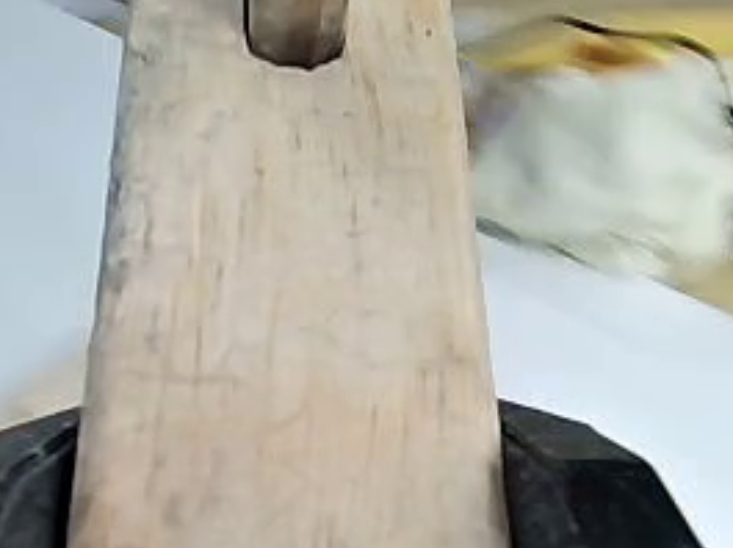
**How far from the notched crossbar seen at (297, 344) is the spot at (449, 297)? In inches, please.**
0.7 in

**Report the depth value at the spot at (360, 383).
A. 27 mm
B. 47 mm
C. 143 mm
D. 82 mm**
D

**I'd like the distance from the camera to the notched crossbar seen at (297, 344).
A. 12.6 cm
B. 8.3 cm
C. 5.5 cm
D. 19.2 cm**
B

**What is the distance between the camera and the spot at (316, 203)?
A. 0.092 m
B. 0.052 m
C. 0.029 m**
A

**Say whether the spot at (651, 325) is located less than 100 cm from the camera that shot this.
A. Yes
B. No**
A

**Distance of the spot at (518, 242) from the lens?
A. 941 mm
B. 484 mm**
B

